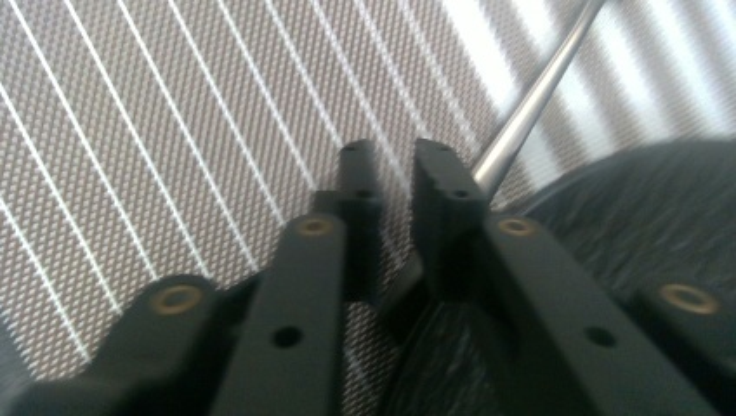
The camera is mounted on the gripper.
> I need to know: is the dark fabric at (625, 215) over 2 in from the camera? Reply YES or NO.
YES
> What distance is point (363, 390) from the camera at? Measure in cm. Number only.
10.6
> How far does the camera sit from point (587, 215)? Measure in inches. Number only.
3.9
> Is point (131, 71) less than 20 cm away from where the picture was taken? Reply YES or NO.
YES
